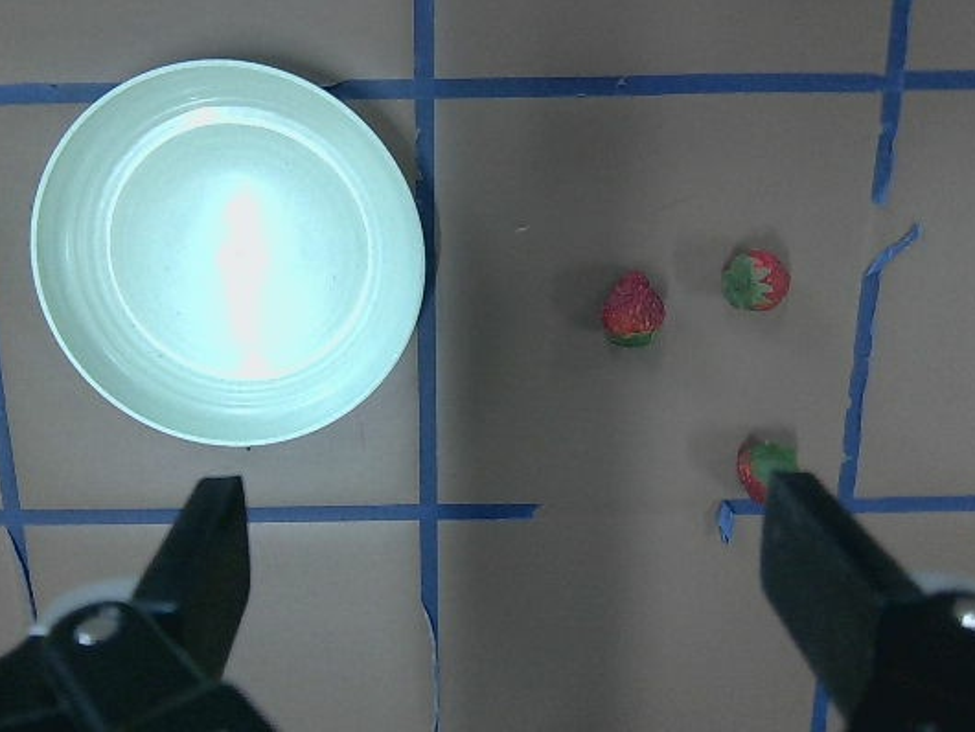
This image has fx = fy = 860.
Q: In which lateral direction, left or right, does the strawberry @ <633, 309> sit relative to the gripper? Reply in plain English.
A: Right, judging by the image.
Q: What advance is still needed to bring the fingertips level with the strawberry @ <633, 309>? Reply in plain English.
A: Roughly 11.0 inches ahead of the tips.
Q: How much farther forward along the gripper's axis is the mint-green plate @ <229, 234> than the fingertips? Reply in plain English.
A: 11.6 inches along the approach axis.
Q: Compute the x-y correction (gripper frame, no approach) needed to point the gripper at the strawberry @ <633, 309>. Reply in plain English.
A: Shift 3.1 inches right and 1.2 inches down.
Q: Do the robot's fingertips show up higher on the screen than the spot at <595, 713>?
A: Yes.
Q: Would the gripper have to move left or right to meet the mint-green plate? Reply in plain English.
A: For the mint-green plate, it's left.
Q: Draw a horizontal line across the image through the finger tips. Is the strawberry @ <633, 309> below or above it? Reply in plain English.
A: The strawberry @ <633, 309> appears above the finger tips in the image.
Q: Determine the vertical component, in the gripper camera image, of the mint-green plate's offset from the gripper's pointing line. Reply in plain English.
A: Target offset 0.2 inches up.
